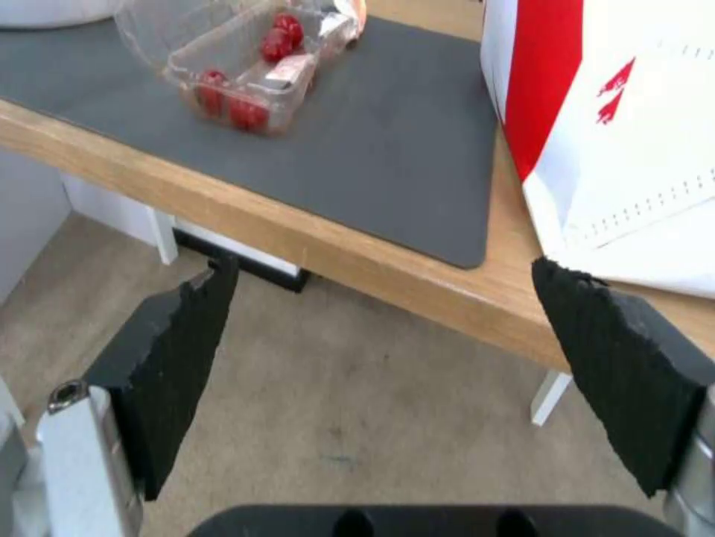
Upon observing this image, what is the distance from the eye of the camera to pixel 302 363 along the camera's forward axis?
110.2cm

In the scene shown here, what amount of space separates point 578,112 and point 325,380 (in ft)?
3.189

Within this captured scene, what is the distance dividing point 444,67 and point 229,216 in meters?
0.312

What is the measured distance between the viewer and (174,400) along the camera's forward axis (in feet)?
0.273

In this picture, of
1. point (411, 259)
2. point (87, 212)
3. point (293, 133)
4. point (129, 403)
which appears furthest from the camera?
point (87, 212)

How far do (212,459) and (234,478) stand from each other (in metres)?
0.069

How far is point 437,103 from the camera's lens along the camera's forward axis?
0.364 m

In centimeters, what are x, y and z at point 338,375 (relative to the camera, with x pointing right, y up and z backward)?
(-6.5, -25.6, -109.6)

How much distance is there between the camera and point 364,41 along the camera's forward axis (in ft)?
1.491

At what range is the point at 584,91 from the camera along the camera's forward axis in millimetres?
183

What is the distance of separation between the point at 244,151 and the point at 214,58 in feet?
0.280

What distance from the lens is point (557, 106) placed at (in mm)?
199

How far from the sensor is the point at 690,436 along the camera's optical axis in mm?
74

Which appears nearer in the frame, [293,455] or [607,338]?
[607,338]

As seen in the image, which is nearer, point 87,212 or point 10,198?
point 10,198

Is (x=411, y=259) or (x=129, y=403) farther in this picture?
(x=411, y=259)

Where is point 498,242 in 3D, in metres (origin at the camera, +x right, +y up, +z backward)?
(0.092, 0.010, -0.240)

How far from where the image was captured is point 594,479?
1008 millimetres

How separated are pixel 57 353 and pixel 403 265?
1.184m

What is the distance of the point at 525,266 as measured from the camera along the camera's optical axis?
0.230 meters

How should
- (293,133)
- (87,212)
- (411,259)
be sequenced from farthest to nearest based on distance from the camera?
(87,212) → (293,133) → (411,259)

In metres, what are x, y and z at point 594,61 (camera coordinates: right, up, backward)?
(0.115, 0.074, -0.177)

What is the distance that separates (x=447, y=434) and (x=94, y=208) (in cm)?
134.5
